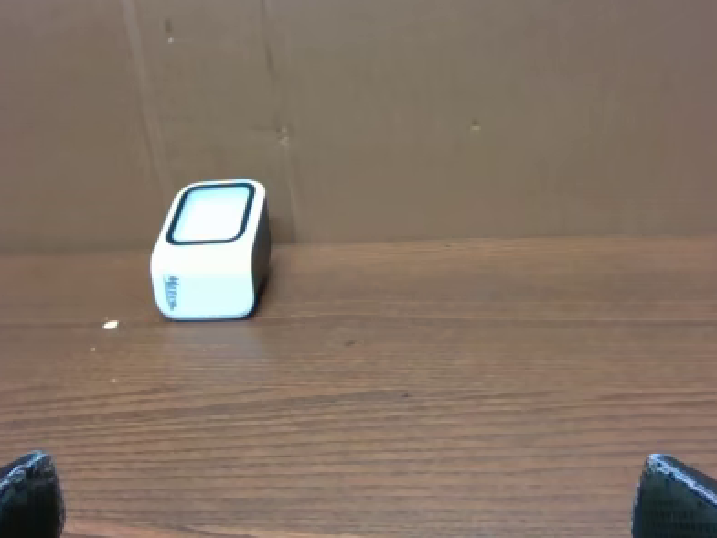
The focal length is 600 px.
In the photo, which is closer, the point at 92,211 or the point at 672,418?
the point at 672,418

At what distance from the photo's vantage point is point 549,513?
1.013ft

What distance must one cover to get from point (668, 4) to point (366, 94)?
27.6 cm

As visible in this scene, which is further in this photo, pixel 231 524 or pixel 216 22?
pixel 216 22

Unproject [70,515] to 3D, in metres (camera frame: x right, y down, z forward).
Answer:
(-0.164, 0.140, 0.331)

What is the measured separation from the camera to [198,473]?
1.162 ft

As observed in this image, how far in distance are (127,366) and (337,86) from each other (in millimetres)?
327

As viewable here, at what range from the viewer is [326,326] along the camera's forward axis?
1.621ft

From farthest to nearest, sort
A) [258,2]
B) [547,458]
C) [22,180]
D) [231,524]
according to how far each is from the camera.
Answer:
[22,180], [258,2], [547,458], [231,524]

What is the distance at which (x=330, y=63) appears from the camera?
0.58 metres

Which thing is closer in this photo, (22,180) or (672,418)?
(672,418)

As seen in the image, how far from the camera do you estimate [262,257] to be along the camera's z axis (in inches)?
21.29

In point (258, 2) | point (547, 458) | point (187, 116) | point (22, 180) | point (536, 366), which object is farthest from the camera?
point (22, 180)

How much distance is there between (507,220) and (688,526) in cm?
55.5

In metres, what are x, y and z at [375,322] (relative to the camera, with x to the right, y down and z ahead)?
(0.014, 0.045, 0.494)

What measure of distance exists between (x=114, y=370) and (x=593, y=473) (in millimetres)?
348

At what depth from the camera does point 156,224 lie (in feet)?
2.21

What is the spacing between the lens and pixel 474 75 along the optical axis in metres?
0.56

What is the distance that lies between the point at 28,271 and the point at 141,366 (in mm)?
286

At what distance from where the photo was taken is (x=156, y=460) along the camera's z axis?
36.7 cm

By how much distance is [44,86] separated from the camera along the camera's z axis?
2.043 feet

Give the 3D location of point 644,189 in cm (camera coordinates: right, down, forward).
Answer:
(28.1, -7.8, 58.8)

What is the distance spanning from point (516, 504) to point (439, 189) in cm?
36.3
